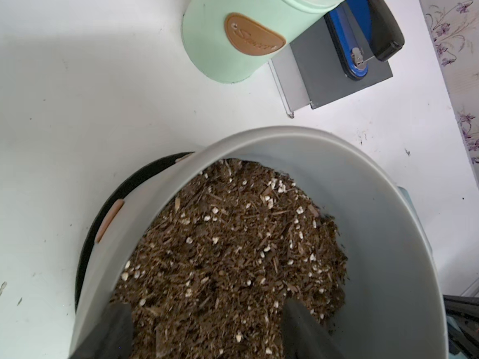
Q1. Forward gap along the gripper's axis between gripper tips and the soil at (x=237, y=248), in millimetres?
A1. ~83mm

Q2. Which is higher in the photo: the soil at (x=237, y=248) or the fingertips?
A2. the soil at (x=237, y=248)

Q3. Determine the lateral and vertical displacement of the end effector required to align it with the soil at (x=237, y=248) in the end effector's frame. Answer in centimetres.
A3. right by 2cm; down by 5cm

